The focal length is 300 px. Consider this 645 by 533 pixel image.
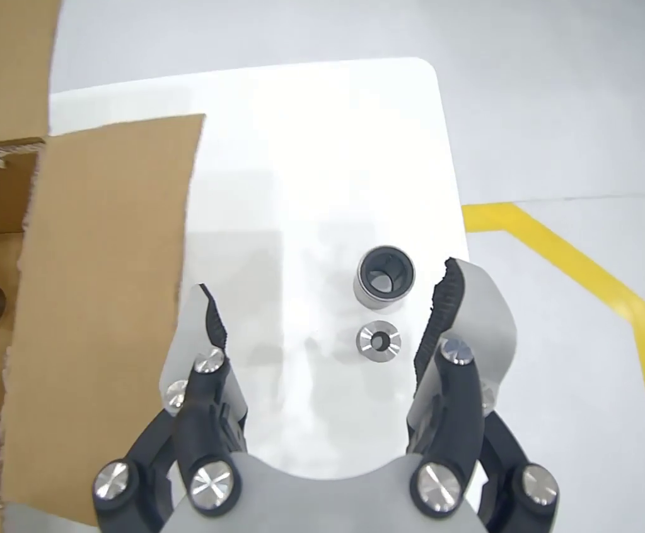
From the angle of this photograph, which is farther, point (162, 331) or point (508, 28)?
point (508, 28)

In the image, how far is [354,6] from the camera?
1.259 meters

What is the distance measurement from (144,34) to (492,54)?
1451 millimetres

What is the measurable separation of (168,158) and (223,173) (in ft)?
0.678

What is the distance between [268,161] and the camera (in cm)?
37.8

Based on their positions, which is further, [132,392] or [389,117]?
[389,117]

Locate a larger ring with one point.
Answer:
(386, 275)

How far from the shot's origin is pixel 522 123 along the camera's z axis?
1054 mm

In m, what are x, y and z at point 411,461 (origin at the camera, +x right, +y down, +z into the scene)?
(0.019, 0.042, 0.061)

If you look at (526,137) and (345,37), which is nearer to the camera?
(526,137)

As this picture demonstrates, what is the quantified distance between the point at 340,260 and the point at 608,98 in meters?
1.475

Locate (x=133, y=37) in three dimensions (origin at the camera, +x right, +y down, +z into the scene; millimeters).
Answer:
(-813, -978, 1289)

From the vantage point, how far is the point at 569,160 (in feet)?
3.280

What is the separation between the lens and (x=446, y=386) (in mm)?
74

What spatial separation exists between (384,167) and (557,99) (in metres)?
1.206

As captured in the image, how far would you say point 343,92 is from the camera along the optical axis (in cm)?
39.5

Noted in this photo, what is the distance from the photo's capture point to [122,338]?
159 mm

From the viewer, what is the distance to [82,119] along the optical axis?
0.407 metres
